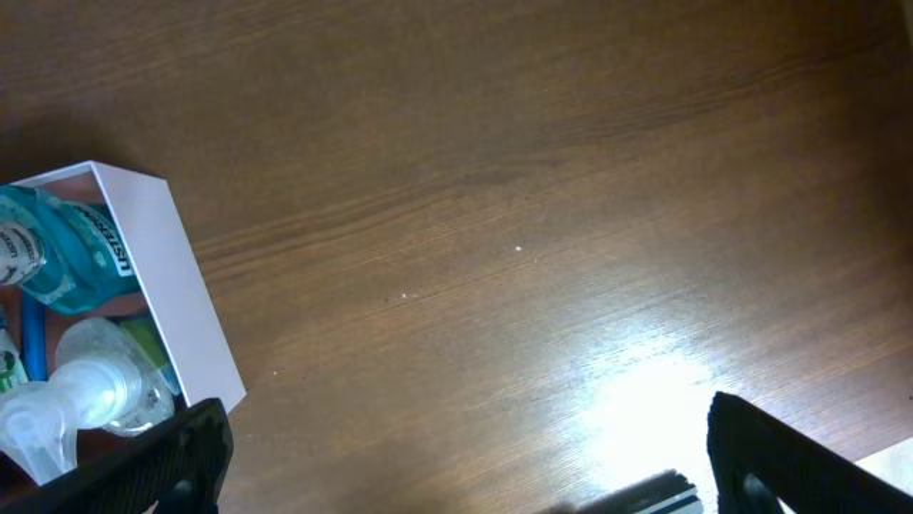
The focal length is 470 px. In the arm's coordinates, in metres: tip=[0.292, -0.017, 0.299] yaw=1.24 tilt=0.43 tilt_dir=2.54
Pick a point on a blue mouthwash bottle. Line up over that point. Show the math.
Blue mouthwash bottle: at (64, 259)
Spot straight below the gripper: (409, 289)
Offset right in the picture: about -0.190 m
Offset up in the picture: about 0.029 m
Picture right, in the arm's axes = (cos(yaw), sin(yaw)) = (cos(1.24), sin(1.24)) = (0.325, 0.946)
Picture up, in the arm's axes = (-sin(yaw), cos(yaw)) = (-0.946, 0.325)
Move = offset right * picture right + offset up * picture up = -0.190 * (0.325, 0.946) + 0.029 * (-0.946, 0.325) = (-0.089, -0.170) m
Goal = tip + move = (0.292, -0.017) + (-0.089, -0.170) = (0.203, -0.187) m
Length of the move = sqrt((-0.089)^2 + (-0.170)^2) = 0.192 m
Lined up already (within 0.02 m)? 0.192 >= 0.02, so no
